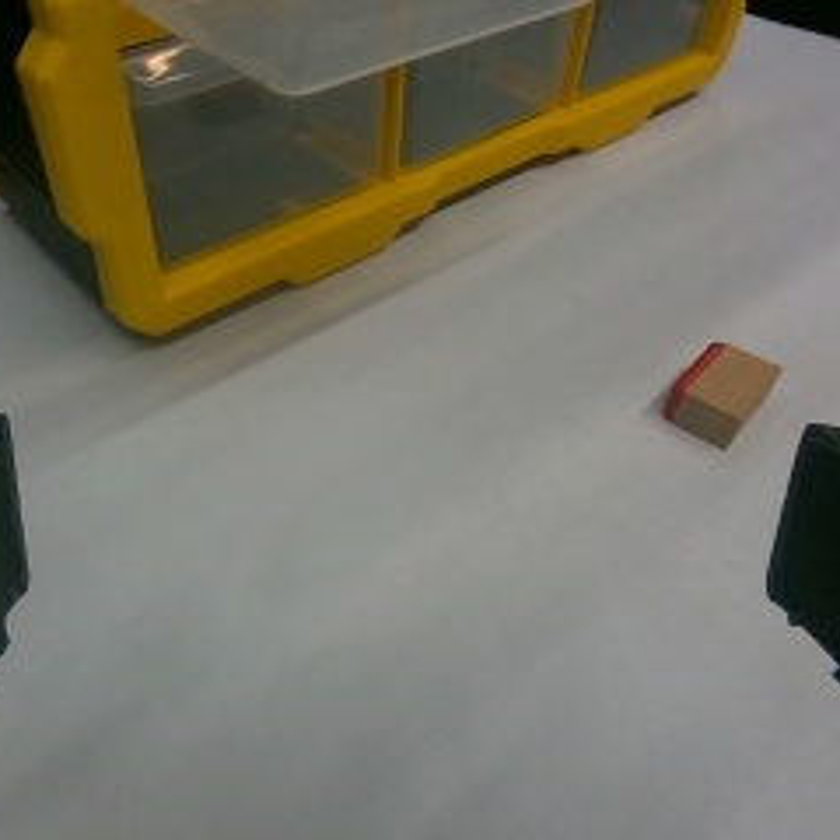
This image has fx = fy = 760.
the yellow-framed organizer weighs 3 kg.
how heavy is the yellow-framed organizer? 3 kg
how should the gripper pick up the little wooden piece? center the open jaws over it, line them up with two opposite sides, and close gently.
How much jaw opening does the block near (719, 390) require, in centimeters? Around 2.5 cm
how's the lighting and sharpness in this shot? dim and a bit blurry
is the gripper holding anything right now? no, nothing
